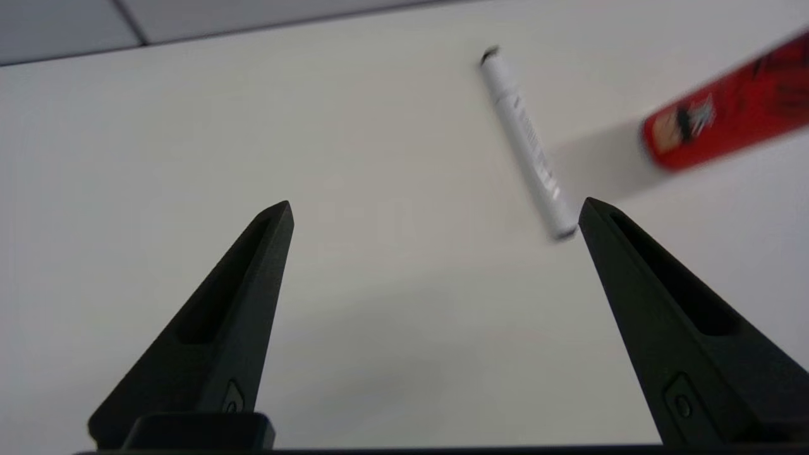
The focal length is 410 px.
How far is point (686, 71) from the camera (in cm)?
36.8
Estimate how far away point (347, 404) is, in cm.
26.1
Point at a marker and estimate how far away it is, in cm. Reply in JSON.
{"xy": [507, 97], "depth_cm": 32.6}
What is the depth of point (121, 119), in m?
0.264
